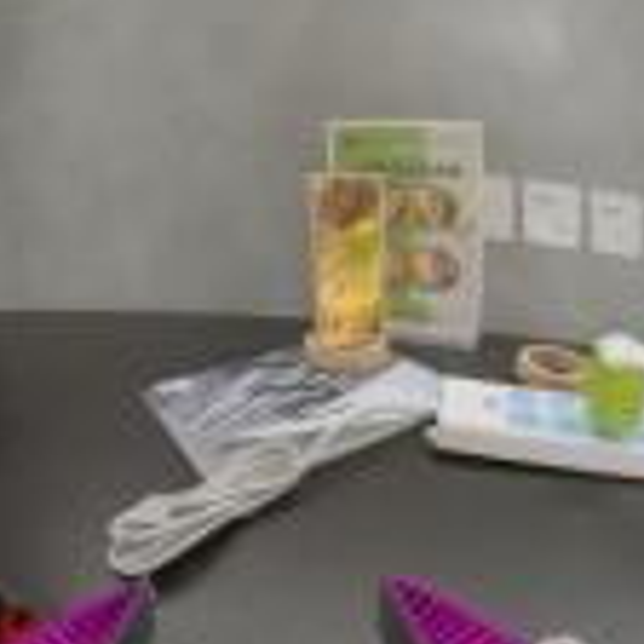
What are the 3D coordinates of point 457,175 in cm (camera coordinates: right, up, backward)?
(18.1, 19.6, -63.1)

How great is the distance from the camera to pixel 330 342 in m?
0.59

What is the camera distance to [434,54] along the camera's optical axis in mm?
636

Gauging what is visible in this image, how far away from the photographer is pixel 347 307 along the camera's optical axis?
22.97 inches

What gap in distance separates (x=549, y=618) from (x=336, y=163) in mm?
601

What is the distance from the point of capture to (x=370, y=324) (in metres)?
0.60

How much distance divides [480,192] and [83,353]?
612mm

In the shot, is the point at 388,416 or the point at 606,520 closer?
the point at 606,520

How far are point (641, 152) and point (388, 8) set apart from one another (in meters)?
0.41

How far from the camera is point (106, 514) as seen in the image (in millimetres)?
353

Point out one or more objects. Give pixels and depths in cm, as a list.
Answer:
- grey wall (158, 123): 78.0 cm
- dark worktop (14, 485): 38.2 cm

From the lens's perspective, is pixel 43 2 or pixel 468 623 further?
pixel 43 2

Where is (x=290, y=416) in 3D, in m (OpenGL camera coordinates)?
(-0.030, -0.093, -0.490)

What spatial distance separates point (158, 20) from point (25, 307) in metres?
0.68

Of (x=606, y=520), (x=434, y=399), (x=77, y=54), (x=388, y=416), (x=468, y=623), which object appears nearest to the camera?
(x=468, y=623)

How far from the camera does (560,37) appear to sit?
571mm

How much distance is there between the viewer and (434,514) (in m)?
0.36

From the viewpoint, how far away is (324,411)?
0.50 m
